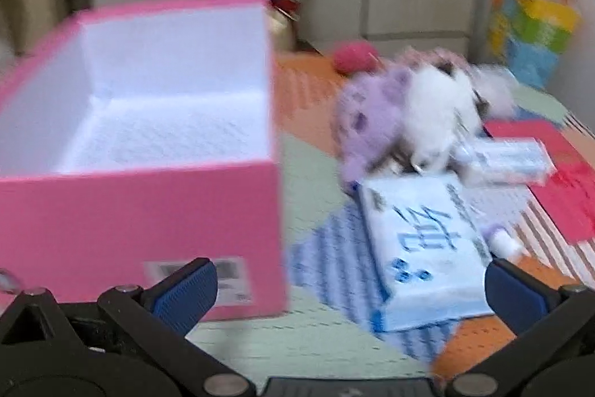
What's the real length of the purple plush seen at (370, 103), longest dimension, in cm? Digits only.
8.5

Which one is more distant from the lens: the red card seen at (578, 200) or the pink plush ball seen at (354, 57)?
pink plush ball

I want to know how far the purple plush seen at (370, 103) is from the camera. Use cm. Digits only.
32.6

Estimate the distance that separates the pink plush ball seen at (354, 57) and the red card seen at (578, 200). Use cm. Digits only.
31.5

